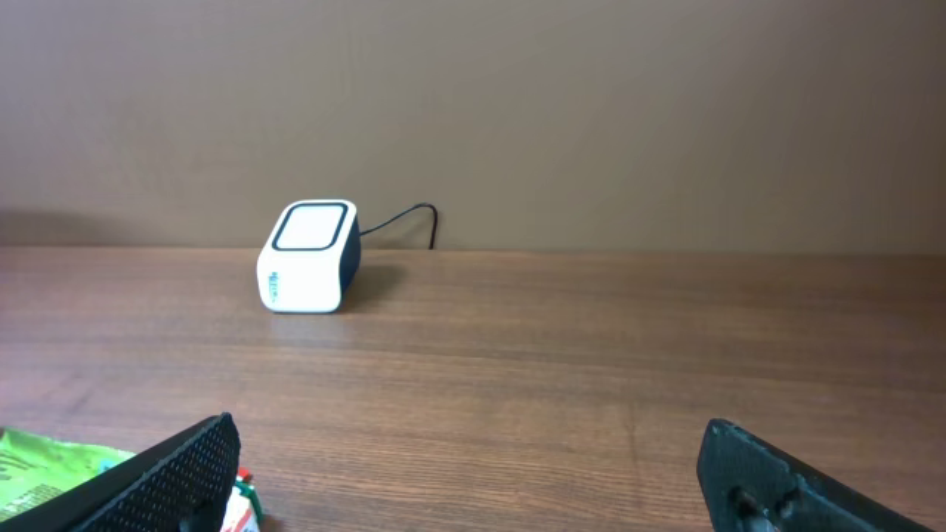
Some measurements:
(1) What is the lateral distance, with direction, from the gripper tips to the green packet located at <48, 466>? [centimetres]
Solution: 26.6 left
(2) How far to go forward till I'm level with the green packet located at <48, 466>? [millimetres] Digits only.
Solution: 146
